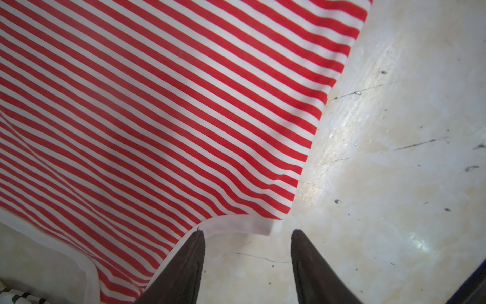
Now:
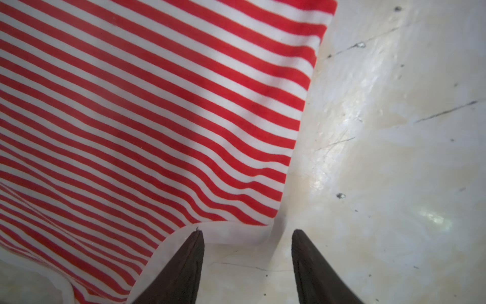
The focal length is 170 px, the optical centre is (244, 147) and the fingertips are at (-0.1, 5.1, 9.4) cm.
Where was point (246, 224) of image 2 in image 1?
[265, 217]
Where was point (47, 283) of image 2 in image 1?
[73, 264]
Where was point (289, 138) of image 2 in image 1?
[303, 153]
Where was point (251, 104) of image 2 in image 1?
[277, 126]
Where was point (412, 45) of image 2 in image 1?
[393, 97]
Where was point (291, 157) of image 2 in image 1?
[302, 168]
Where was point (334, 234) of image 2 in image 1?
[330, 232]
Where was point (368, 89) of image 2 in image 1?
[362, 123]
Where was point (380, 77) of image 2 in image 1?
[370, 116]
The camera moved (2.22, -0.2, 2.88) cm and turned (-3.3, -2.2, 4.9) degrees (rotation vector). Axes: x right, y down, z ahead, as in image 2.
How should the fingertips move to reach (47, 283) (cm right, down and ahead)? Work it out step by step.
Same point in image 1: (73, 264)
Lens distortion: small
With the camera's turn undone = (73, 264) rotated by (3.3, 2.2, -4.9) degrees = (101, 259)
Disparity in x = 101 − 47 = 54 px
Pixels from centre = 101 − 244 = -143 px
Depth = (focal length × move right − pixels from centre × move ahead) ÷ disparity = (170 × 2.22 − (-143) × 2.88) ÷ 54 = (377.4 − (-411.84)) ÷ 54 = 789.24 ÷ 54 = 14.6 cm
Right of the camera ≈ -17.0 cm
Down from the camera ≈ 10.9 cm
Offset = (right, down, depth) − fingertips = (-17.0, 10.9, 14.6) − (-0.1, 5.1, 9.4) = (-16.9, 5.8, 5.2) cm
Between the fingers? no
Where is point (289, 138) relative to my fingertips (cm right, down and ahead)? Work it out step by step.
Same point in image 1: (303, 153)
Lens distortion: small
With the camera's turn undone = (303, 153) rotated by (3.3, 2.2, -4.9) degrees = (310, 138)
Disparity in x = 310 − 289 = 21 px
Pixels from centre = 310 − 244 = 66 px
Depth = (focal length × move right − pixels from centre × move ahead) ÷ disparity = (170 × 2.22 − 66 × 2.88) ÷ 21 = (377.4 − 190.08) ÷ 21 = 187.32 ÷ 21 = 8.9 cm
Right of the camera = (x − centre x) × depth ÷ focal length = (289 − 244) × 8.9 ÷ 170 = 2.4 cm
Down from the camera = (y − centre y) × depth ÷ focal length = (138 − 147) × 8.9 ÷ 170 = -0.5 cm
Offset = (right, down, depth) − fingertips = (2.4, -0.5, 8.9) − (-0.1, 5.1, 9.4) = (2.5, -5.6, -0.5) cm
Between the fingers? no
